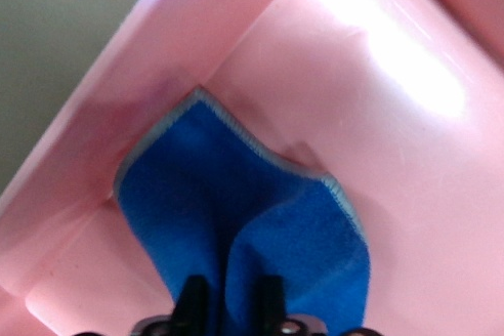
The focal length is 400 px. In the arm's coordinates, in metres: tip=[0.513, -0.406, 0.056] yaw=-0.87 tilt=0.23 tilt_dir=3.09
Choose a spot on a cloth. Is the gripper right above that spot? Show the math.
Cloth: pixel (218, 208)
Where the gripper would land: (234, 295)
Gap right in the image ≈ -0.013 m
Gap up in the image ≈ 0.027 m
Image right, in the arm's axes = (cos(yaw), sin(yaw)) = (cos(-0.87), sin(-0.87)) = (0.645, -0.764)
Image up, in the arm's axes = (-sin(yaw), cos(yaw)) = (0.764, 0.645)
Move = gap right × image right + gap up × image up = -0.013 × (0.645, -0.764) + 0.027 × (0.764, 0.645) = (0.012, 0.027) m
Goal = tip + move = (0.513, -0.406) + (0.012, 0.027) = (0.525, -0.379) m
Length of the move = √(0.012² + 0.027²) = 0.030 m
Lined up (within 0.02 m)? 0.030 ≥ 0.02, so no
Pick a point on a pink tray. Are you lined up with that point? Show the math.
Pink tray: pixel (282, 8)
Where the gripper would land: (234, 295)
Gap right in the image ≈ 0.013 m
Gap up in the image ≈ 0.116 m
Image right, in the arm's axes = (cos(yaw), sin(yaw)) = (cos(-0.87), sin(-0.87)) = (0.645, -0.764)
Image up, in the arm's axes = (-sin(yaw), cos(yaw)) = (0.764, 0.645)
Move = gap right × image right + gap up × image up = 0.013 × (0.645, -0.764) + 0.116 × (0.764, 0.645) = (0.097, 0.065) m
Goal = tip + move = (0.513, -0.406) + (0.097, 0.065) = (0.610, -0.341) m
Length of the move = √(0.097² + 0.065²) = 0.117 m
Lined up (within 0.02 m)? 0.117 ≥ 0.02, so no
